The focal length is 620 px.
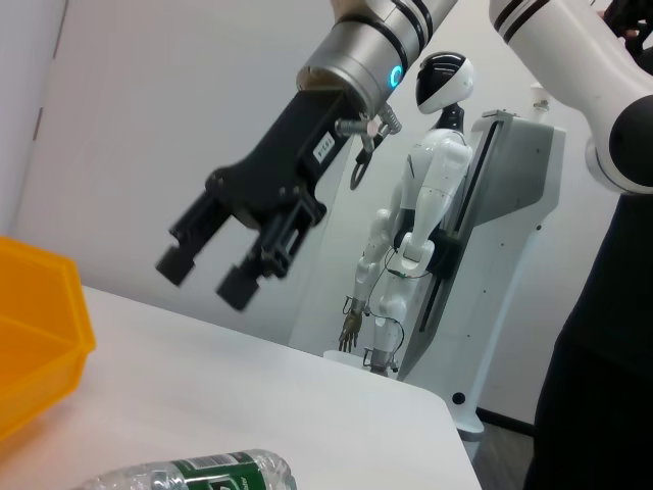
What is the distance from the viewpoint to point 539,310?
2.937m

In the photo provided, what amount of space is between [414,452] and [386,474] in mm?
70

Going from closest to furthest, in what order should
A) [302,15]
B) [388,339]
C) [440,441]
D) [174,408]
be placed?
1. [174,408]
2. [440,441]
3. [302,15]
4. [388,339]

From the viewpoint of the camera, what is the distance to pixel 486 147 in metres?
2.066

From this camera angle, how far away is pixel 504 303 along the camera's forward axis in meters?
2.083

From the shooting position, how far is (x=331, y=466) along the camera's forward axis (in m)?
0.552

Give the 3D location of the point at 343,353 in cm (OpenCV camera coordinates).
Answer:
(9.4, 41.8, 244.9)

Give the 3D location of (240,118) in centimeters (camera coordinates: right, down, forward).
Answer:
(-10.5, -17.0, 82.2)

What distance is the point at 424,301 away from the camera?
2195 mm

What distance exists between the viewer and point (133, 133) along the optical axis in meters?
0.822

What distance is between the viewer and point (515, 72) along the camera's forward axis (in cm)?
268.8

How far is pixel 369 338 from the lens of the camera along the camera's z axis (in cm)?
246.0

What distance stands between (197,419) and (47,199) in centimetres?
43.5

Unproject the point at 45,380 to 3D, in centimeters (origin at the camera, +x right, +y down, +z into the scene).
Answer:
(-19.0, 9.2, 43.6)

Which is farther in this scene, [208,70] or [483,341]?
[483,341]

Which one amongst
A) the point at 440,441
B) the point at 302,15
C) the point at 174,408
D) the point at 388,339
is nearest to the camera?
the point at 174,408

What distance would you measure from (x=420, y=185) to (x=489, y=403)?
1.431 metres

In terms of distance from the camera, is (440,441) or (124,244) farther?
(124,244)

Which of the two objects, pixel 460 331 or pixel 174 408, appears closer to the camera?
pixel 174 408

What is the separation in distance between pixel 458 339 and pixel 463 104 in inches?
43.78

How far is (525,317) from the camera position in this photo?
2.945 metres

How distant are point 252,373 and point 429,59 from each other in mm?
1671

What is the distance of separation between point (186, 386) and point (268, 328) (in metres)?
0.268
